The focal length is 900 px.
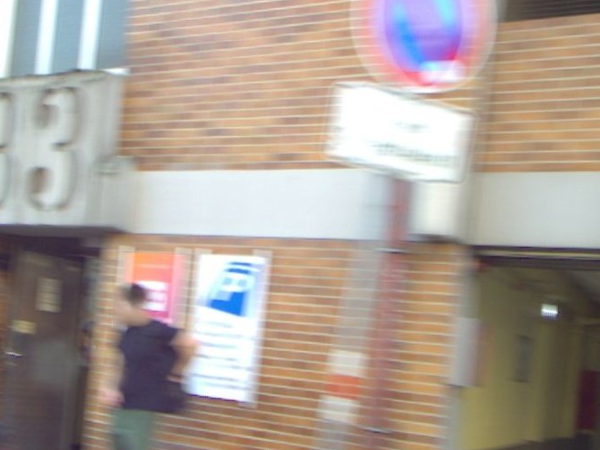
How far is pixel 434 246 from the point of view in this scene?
5990 millimetres

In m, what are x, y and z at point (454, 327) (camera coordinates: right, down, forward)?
(0.97, 0.64, 5.94)

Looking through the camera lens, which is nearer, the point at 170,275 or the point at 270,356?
the point at 270,356

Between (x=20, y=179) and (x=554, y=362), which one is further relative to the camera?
(x=554, y=362)

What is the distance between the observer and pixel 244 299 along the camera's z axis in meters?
6.46

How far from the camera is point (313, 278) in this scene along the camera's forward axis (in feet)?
20.7

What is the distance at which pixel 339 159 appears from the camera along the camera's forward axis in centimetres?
390

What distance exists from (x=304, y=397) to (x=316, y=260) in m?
0.92

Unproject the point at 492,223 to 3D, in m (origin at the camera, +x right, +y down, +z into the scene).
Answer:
(1.19, 0.01, 6.00)

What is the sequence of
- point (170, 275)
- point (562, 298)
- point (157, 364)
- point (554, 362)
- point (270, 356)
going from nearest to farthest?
point (157, 364) → point (270, 356) → point (170, 275) → point (562, 298) → point (554, 362)

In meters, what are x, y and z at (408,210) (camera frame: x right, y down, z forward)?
(0.67, -0.07, 5.94)

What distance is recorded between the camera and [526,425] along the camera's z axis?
9.80 m

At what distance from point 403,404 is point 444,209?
48.3 inches

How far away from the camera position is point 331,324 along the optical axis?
6189 mm

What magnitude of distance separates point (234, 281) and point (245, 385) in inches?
28.6

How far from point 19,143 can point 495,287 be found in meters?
4.19

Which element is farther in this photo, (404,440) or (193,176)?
(193,176)

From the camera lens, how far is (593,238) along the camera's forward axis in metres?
5.76

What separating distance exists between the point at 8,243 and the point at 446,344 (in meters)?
4.19

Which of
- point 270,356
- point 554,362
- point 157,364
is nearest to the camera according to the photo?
point 157,364

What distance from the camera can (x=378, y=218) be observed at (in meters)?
6.18

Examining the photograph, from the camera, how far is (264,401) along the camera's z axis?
20.6 feet

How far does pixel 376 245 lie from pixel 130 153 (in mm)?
2142
